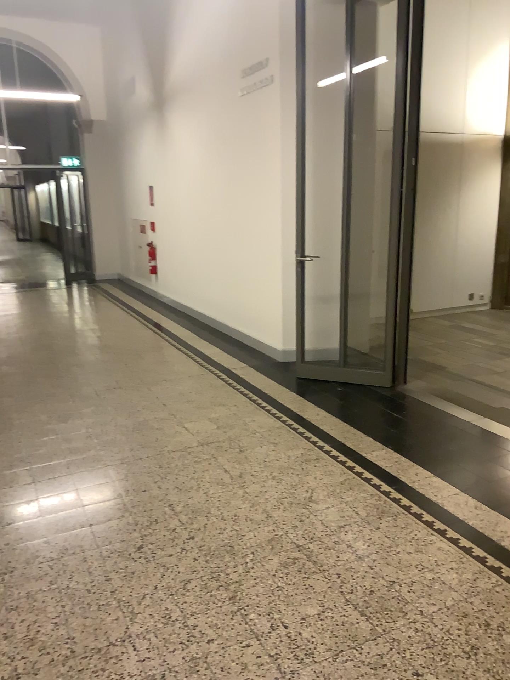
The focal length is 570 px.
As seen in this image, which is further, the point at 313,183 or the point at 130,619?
the point at 313,183

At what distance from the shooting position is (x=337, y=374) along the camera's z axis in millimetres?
4863

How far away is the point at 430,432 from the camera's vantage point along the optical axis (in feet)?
12.2

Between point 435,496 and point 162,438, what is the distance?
1731mm

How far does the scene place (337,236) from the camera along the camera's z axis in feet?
14.9

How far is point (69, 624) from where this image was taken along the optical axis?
2096 millimetres

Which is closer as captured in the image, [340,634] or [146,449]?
[340,634]

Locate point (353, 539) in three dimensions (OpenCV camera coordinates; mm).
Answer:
(453, 942, 2582)

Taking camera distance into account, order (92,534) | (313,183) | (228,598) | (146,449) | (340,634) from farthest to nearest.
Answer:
(313,183), (146,449), (92,534), (228,598), (340,634)

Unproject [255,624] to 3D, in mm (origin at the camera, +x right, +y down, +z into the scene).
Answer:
(4, 1068, 2074)

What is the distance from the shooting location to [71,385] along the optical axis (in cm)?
472

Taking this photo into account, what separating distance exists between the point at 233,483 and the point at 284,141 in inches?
111

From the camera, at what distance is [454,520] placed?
2.69m

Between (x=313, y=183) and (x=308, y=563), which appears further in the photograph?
(x=313, y=183)

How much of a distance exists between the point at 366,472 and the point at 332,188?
2.29m

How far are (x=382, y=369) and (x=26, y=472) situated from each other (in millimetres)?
2872

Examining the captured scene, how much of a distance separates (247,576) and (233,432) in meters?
1.47

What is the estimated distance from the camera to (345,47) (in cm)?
414

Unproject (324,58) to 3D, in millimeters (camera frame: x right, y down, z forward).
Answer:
(524, -2045, 4227)

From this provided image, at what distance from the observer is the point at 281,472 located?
3221 millimetres

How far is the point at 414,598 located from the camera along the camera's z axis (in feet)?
7.19

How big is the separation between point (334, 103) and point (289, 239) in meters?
1.08

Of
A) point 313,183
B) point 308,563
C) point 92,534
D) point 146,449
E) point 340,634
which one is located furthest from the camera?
point 313,183
